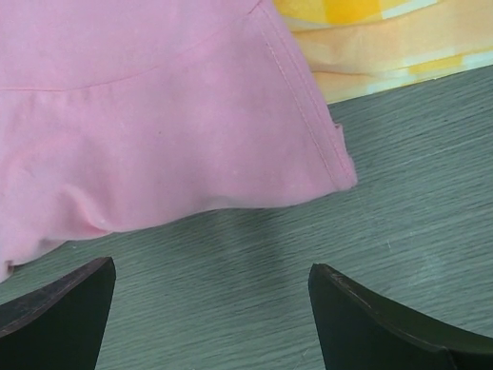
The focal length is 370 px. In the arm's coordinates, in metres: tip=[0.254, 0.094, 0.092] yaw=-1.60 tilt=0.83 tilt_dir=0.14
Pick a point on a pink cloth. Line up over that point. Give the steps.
Pink cloth: pixel (72, 119)
Going straight down, the gripper lands at: (236, 250)
Error right in the picture ≈ -0.095 m
Error up in the picture ≈ 0.078 m
Picture right, in the arm's axes = (cos(yaw), sin(yaw)) = (cos(-1.60), sin(-1.60)) = (-0.029, -1.000)
Picture up, in the arm's axes = (-sin(yaw), cos(yaw)) = (1.000, -0.029)
Move = error right × picture right + error up × picture up = -0.095 × (-0.029, -1.000) + 0.078 × (1.000, -0.029) = (0.081, 0.093) m
Goal = tip + move = (0.254, 0.094) + (0.081, 0.093) = (0.335, 0.187) m
Distance to move = √(0.081² + 0.093²) = 0.123 m
Already lined up (within 0.02 m)? 0.123 ≥ 0.02, so no
